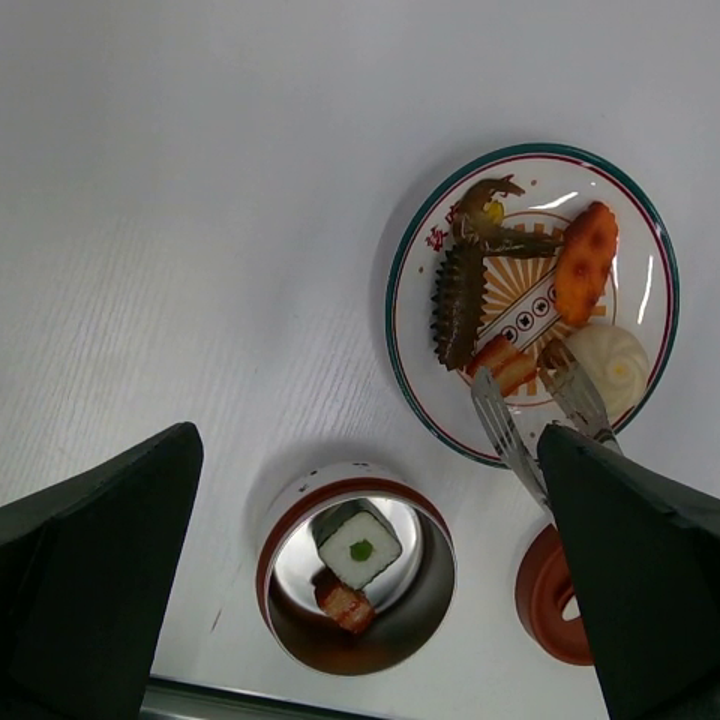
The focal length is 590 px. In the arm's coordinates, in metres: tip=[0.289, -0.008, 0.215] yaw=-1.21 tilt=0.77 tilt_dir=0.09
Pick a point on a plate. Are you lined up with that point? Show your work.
Plate: at (561, 179)
Spot straight below the gripper: (290, 353)
Error right in the picture: about 0.164 m
Error up in the picture: about 0.108 m
Picture right, in the arm's axes = (cos(yaw), sin(yaw)) = (cos(-1.21), sin(-1.21)) = (0.353, -0.936)
Picture up, in the arm's axes = (-sin(yaw), cos(yaw)) = (0.936, 0.353)
Move = error right * picture right + error up * picture up = 0.164 * (0.353, -0.936) + 0.108 * (0.936, 0.353) = (0.159, -0.115) m
Goal = tip + move = (0.289, -0.008) + (0.159, -0.115) = (0.448, -0.123) m
Length of the move = sqrt(0.159^2 + (-0.115)^2) = 0.196 m
Lined up (within 0.02 m)? 0.196 >= 0.02, so no
